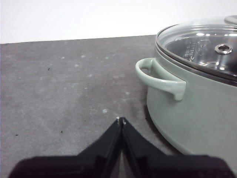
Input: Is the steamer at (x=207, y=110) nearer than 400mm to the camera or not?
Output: yep
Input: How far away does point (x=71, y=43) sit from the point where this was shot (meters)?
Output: 0.664m
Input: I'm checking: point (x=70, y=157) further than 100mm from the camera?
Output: nope
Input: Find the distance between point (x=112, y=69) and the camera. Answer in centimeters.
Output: 47.1cm
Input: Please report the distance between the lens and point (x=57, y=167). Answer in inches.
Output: 2.1in
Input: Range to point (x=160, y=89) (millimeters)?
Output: 188mm
